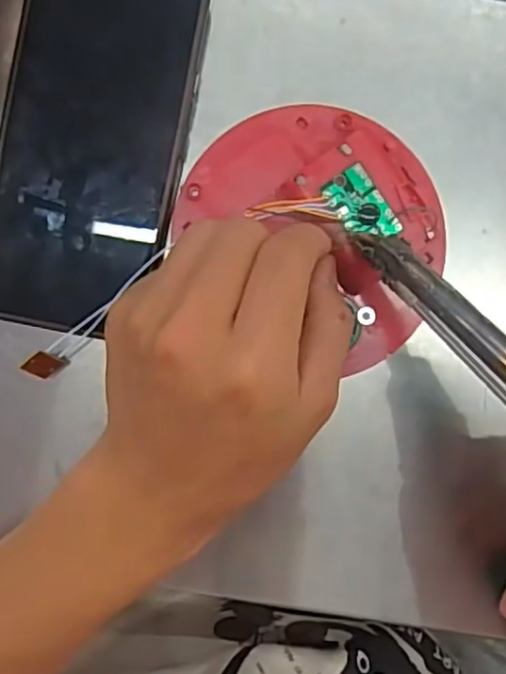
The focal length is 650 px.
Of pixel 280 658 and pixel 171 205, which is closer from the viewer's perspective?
pixel 171 205

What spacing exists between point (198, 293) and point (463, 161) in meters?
0.156

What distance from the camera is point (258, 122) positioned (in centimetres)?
29.0

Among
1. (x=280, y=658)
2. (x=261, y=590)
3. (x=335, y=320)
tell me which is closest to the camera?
(x=335, y=320)

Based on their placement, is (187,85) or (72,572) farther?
(187,85)

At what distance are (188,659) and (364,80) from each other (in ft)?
0.968

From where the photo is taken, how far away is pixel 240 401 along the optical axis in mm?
216

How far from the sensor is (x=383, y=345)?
11.46 inches

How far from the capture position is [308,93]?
0.972 feet

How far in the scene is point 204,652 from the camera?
34.1 centimetres

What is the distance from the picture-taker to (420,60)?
0.977 ft

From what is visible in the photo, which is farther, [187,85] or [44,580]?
[187,85]

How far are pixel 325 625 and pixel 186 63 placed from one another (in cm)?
30.5

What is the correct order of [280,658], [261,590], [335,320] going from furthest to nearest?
[261,590] → [280,658] → [335,320]

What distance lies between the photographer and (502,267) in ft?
0.999

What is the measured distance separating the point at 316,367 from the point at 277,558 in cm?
44.6

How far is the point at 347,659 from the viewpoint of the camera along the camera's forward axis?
0.350m

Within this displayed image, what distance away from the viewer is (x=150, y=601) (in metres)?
0.385

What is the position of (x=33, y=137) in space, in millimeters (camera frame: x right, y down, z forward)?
(-97, -88, 285)

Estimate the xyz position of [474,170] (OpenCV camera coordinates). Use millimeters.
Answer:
(104, -79, 304)

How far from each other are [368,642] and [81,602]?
7.31 inches

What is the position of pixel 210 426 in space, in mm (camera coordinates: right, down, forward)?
(-14, 30, 223)

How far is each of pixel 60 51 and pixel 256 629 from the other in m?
0.311
